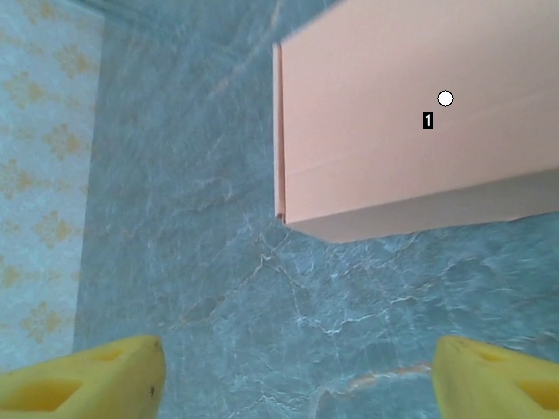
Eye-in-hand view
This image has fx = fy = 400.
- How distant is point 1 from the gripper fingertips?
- About 10.3 centimetres from point 1.
